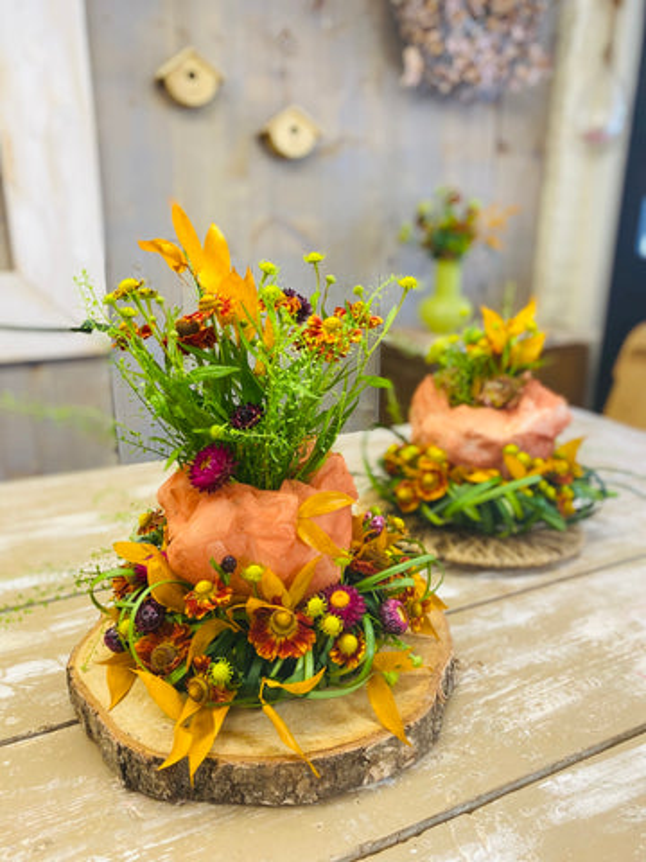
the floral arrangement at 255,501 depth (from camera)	86 centimeters
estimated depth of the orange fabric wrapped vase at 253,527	85 centimeters
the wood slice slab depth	83 centimeters
